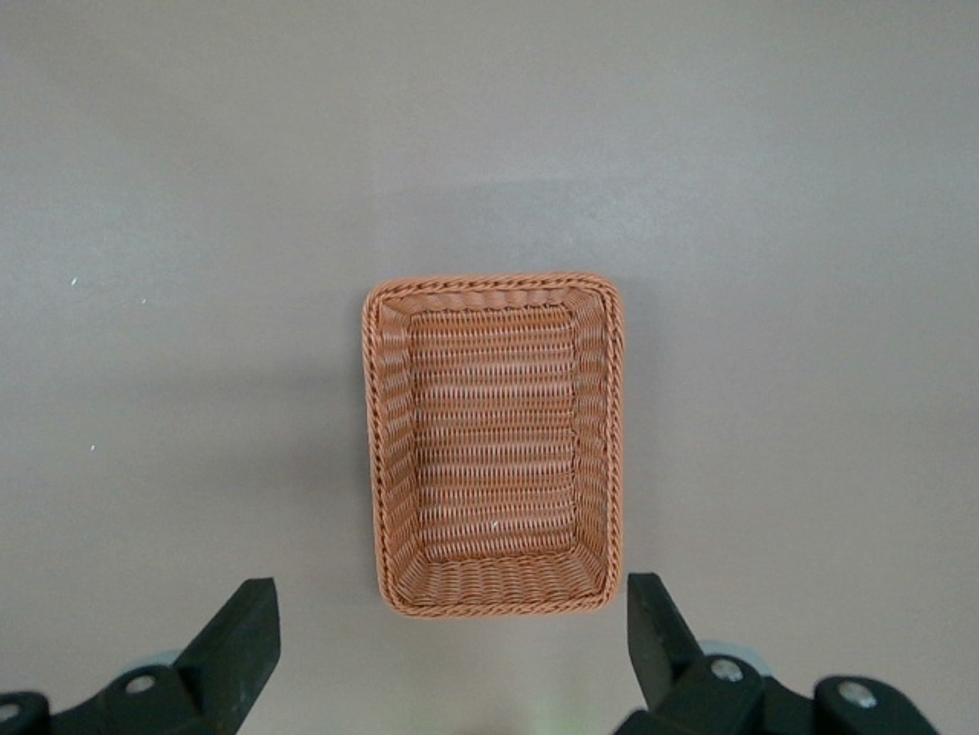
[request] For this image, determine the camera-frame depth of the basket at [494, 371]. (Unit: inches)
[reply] Approximately 24.5 inches.
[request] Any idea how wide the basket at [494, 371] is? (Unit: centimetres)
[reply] Close to 24.7 centimetres.
